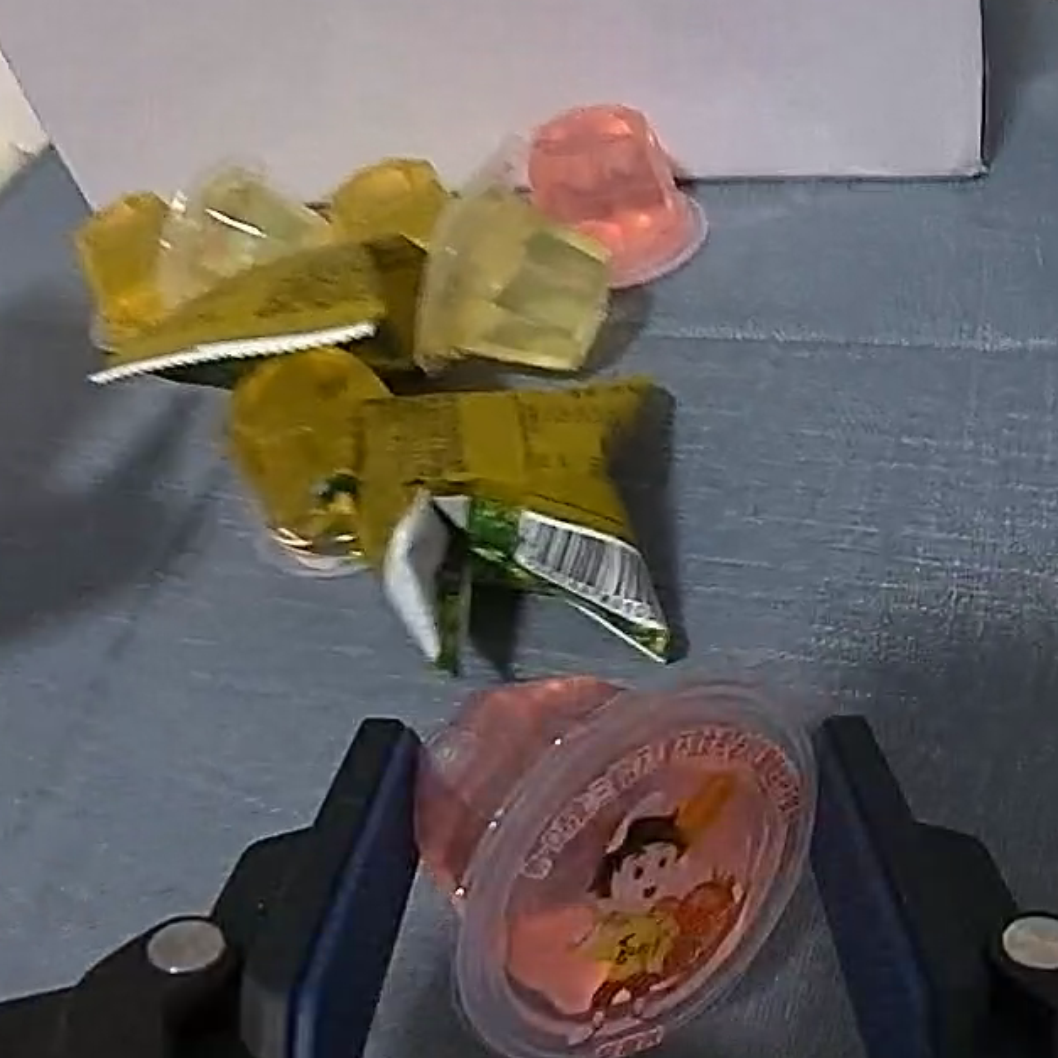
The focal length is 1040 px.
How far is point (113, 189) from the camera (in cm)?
30.6
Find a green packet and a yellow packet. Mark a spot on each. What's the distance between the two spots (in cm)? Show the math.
Green packet: pixel (476, 490), depth ≈ 15.5 cm
Yellow packet: pixel (307, 299), depth ≈ 18.7 cm
Difference across the image ≈ 5.1 cm
Depth difference = 18.7 - 15.5 = 3.2 cm
Straight-line distance = √(difference across the image² + depth difference²) = √(5.1² + 3.2²) = 6.0 cm
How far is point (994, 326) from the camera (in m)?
0.203
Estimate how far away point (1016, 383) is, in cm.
19.1
